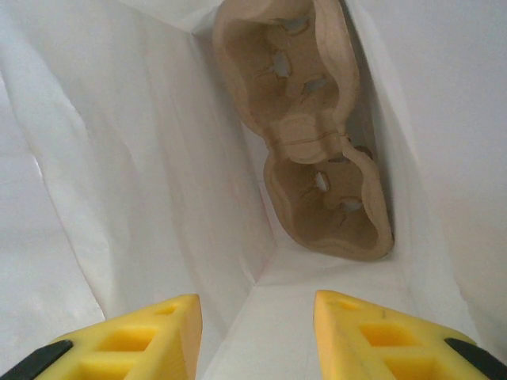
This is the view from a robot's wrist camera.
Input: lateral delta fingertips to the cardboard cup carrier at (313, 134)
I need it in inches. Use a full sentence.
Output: Laterally, the cardboard cup carrier at (313, 134) lies away from the gripper tips by 1.6in right.
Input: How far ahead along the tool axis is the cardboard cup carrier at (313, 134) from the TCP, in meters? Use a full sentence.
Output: Only counting the approach direction, the cardboard cup carrier at (313, 134) is forward of the fingertip plane by 0.142m.
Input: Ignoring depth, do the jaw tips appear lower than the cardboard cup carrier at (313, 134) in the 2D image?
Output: Yes.
